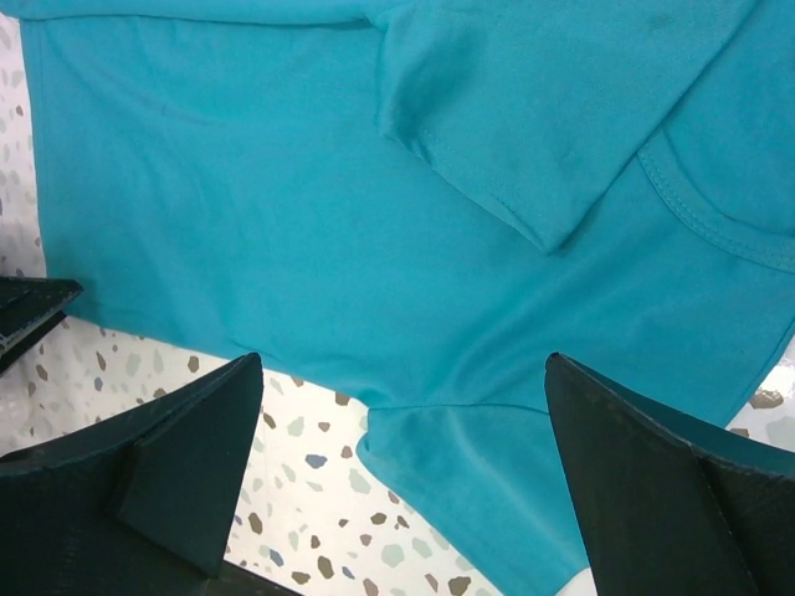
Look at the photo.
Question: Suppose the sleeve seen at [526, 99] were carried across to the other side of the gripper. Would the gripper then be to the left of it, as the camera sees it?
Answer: no

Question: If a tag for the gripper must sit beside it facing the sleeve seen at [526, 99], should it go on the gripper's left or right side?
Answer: right

